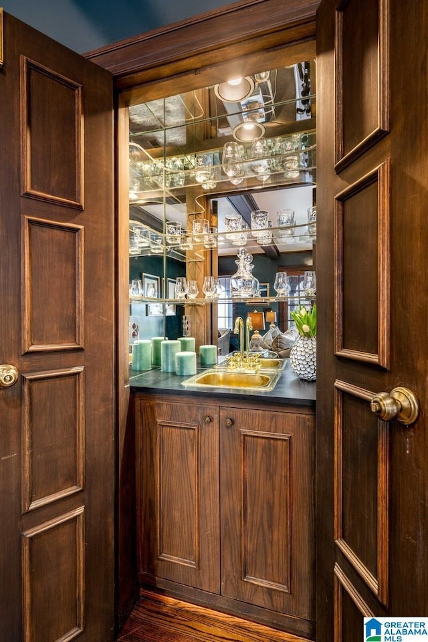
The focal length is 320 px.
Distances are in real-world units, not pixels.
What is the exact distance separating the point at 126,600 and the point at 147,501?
0.40 meters

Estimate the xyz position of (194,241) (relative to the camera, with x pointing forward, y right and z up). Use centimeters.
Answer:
(224, -13, 56)

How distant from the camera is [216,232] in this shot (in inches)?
83.9

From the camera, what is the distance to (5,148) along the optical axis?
0.98 m

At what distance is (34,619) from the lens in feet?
3.42

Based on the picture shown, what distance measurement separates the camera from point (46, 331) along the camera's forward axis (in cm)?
109

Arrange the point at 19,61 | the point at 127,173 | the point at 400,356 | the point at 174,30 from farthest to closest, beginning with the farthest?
the point at 127,173 → the point at 174,30 → the point at 19,61 → the point at 400,356

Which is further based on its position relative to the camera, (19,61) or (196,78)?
(196,78)

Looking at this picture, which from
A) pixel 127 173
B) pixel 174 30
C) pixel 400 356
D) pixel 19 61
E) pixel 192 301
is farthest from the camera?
pixel 192 301

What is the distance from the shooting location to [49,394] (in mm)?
1097

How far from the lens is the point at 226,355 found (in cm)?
254

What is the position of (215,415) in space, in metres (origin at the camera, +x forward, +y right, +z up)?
(1.43, 0.01, -0.42)

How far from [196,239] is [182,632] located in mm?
2086

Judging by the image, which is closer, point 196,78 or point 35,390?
point 35,390

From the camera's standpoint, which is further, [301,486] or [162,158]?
[162,158]

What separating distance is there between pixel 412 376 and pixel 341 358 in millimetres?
276

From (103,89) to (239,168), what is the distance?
37.7 inches

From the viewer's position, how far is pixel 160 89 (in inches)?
52.3

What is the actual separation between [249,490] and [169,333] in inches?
49.9

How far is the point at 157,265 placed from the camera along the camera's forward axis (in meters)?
2.28

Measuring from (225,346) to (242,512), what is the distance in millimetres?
1363

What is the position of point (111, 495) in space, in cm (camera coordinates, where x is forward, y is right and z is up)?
(130, -42, -71)

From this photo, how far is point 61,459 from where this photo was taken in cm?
114
